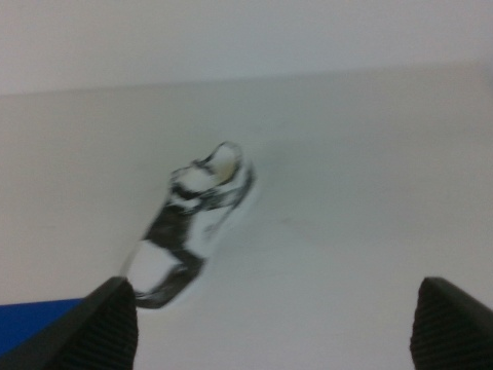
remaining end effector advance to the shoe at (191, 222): 23.7 cm
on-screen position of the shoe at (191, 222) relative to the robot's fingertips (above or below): above
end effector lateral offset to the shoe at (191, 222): left: 5.5 cm
